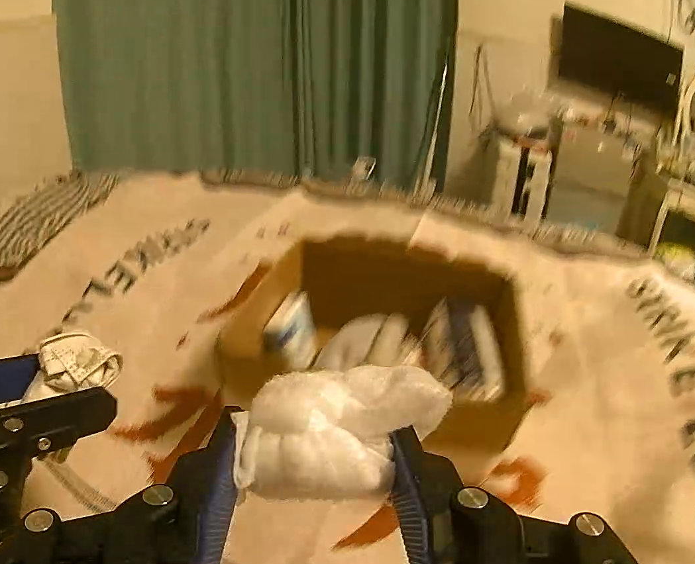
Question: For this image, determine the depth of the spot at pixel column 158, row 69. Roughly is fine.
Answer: 1180 mm

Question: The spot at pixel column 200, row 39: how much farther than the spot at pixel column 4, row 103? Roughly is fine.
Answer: 728 mm

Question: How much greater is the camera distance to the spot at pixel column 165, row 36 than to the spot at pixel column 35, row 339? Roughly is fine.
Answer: 797 mm

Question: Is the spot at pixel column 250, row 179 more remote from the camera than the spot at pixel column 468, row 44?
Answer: No

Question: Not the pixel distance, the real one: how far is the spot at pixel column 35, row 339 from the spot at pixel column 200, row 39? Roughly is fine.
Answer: 1442 mm

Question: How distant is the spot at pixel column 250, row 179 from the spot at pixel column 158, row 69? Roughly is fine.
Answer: 800 mm

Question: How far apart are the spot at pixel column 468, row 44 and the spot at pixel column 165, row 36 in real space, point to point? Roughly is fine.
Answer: 1489 mm

